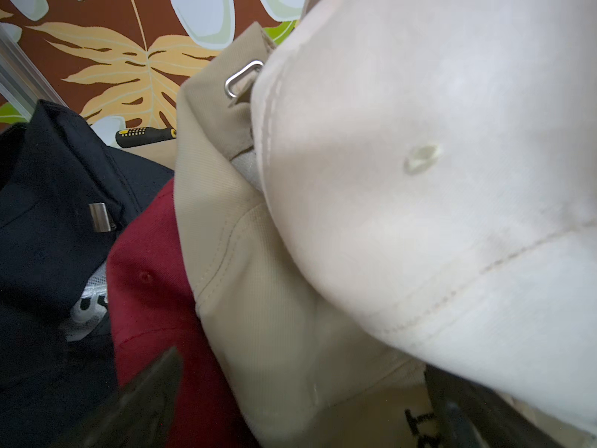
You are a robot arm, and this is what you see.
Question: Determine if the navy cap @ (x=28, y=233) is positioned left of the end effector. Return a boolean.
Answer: True

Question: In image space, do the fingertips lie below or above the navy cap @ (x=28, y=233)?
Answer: Below

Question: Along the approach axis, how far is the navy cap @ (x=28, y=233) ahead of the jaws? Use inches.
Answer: 4.3

